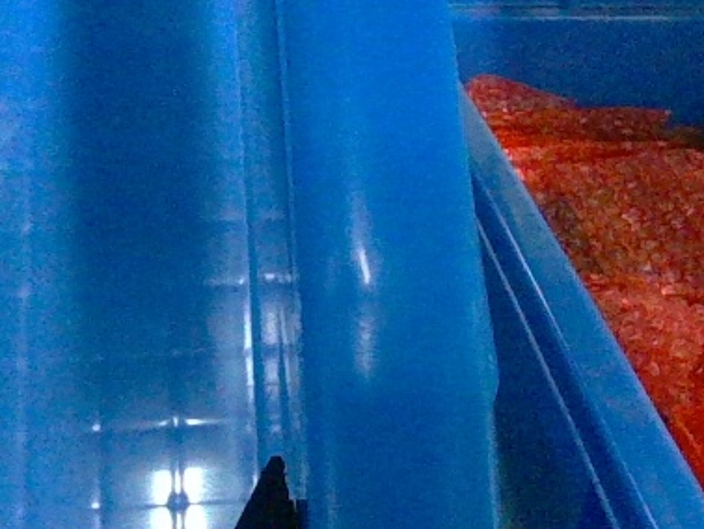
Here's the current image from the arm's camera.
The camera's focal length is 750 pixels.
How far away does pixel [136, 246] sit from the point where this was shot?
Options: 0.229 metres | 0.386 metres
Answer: 0.229 metres
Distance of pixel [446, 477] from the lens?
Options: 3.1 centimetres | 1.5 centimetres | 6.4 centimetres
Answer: 6.4 centimetres
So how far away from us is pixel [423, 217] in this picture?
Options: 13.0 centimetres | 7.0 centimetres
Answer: 7.0 centimetres
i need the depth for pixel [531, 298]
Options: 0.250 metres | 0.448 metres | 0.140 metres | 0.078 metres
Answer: 0.250 metres
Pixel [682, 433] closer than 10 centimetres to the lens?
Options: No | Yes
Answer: No
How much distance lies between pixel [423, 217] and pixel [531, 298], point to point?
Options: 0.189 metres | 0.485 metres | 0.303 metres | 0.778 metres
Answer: 0.189 metres
